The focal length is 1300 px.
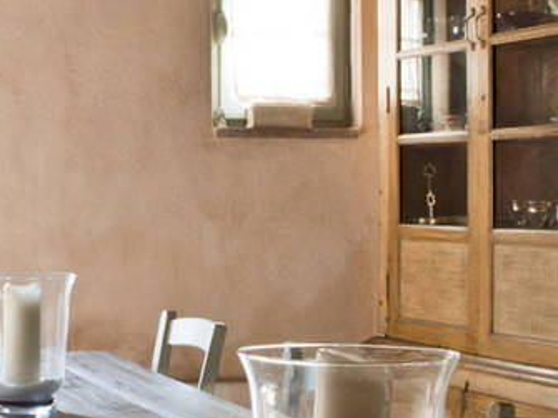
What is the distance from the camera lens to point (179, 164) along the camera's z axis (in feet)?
14.9

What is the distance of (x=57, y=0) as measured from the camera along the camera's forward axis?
4386mm

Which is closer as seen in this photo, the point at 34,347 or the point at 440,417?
the point at 440,417

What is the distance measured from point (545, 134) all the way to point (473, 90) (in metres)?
0.32

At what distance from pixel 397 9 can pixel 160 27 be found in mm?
802

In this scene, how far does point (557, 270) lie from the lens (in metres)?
3.93

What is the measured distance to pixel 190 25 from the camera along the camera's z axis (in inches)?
179

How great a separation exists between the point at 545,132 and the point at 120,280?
1.47m

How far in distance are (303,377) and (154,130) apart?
130 inches

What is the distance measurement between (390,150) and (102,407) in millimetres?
2312

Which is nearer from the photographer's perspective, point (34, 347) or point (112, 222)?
point (34, 347)

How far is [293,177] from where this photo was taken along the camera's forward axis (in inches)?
184

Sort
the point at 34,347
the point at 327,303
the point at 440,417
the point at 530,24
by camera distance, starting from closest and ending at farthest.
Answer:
the point at 440,417, the point at 34,347, the point at 530,24, the point at 327,303

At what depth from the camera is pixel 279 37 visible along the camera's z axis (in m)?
4.66

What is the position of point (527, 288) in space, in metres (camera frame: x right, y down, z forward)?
(0.70, 0.23, 4.04)

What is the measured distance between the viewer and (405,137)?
456cm

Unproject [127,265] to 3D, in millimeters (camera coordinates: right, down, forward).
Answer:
(-521, 197, 4490)

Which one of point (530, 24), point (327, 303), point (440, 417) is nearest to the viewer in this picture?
point (440, 417)

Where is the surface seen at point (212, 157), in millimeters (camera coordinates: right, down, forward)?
(-235, -180, 4583)

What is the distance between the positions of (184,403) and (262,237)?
2.07 meters

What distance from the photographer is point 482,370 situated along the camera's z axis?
165 inches

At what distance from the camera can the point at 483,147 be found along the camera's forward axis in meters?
4.14
